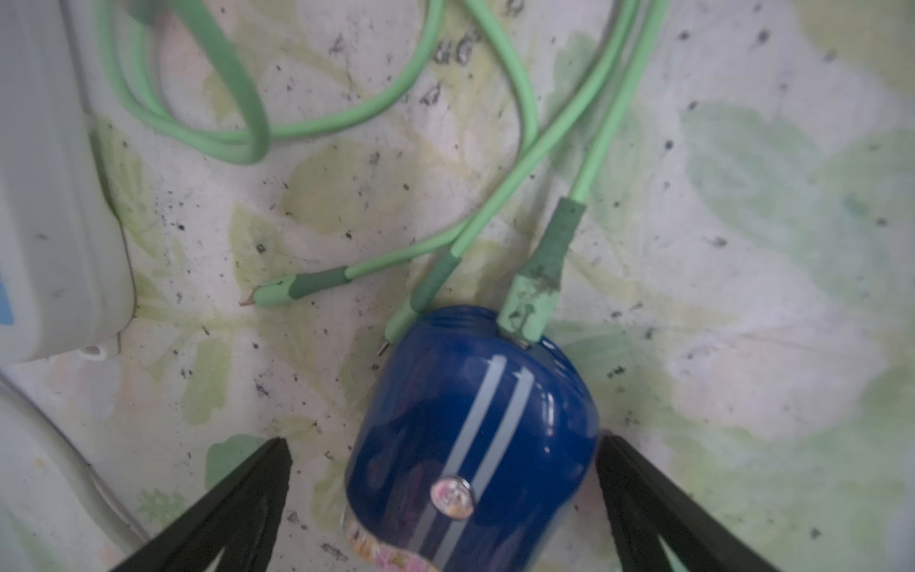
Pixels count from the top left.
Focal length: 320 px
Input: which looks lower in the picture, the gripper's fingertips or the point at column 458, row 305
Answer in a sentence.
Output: In the picture, the gripper's fingertips appear lower than the point at column 458, row 305.
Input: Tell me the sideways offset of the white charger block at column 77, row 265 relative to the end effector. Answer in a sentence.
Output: To be in line with the white charger block at column 77, row 265, the fingertips should slide 4.9 inches left.
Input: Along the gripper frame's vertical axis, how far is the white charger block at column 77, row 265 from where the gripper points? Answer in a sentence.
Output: In the gripper frame, the vertical correction needed to align with the white charger block at column 77, row 265 is 1.7 inches up.
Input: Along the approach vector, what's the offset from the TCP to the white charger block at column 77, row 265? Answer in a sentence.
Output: The white charger block at column 77, row 265 lies ahead of the gripper tips, along the gripper axis, by 1.4 inches.
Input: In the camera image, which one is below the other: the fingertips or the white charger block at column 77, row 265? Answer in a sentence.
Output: The fingertips appear below the white charger block at column 77, row 265 in the camera image.
